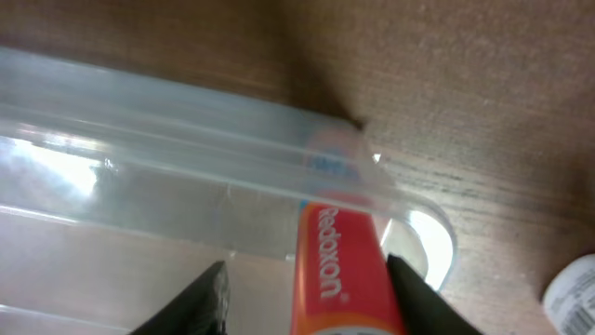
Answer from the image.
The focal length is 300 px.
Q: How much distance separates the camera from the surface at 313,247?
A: 86 millimeters.
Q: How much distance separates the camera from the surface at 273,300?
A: 239 millimeters.
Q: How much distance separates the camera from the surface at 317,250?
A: 84 millimeters.
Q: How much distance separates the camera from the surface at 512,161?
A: 175 millimeters.
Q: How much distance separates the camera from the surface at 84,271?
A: 241 millimeters.
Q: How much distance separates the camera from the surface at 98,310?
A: 261 millimeters.
